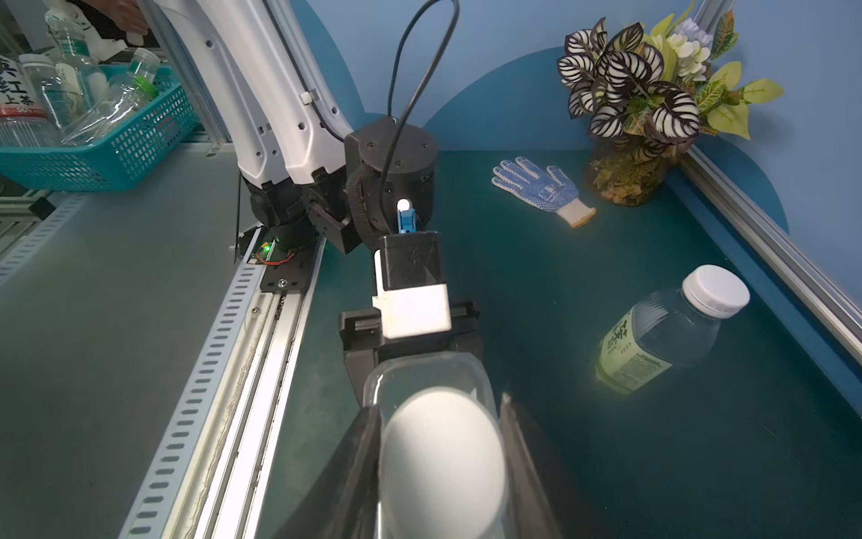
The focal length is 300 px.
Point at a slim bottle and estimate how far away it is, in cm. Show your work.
Location: (666, 333)
Edges: (595, 372), (746, 287)
Apparent span = √((746 - 595)² + (372 - 287)²) = 173 px
True span ≈ 17.9 cm
Distance from the camera = focal length × true span / apparent span = 300 × 17.9 / 173 = 31.0 cm
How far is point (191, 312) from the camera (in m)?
0.45
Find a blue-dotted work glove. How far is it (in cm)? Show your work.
Location: (546, 189)
Edges: (501, 162), (594, 213)
Apparent span = √((594 - 501)² + (213 - 162)²) = 106 px
True span ≈ 22.9 cm
Distance from the camera = focal length × true span / apparent span = 300 × 22.9 / 106 = 64.8 cm
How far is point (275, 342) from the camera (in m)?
0.42
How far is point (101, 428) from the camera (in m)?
0.35
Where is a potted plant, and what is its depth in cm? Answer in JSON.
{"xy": [644, 85], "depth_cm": 43.6}
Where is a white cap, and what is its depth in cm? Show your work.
Location: (714, 289)
Edges: (696, 308), (735, 275)
Apparent span = √((735 - 696)² + (308 - 275)²) = 51 px
True span ≈ 4.3 cm
Distance from the camera = focal length × true span / apparent span = 300 × 4.3 / 51 = 25.3 cm
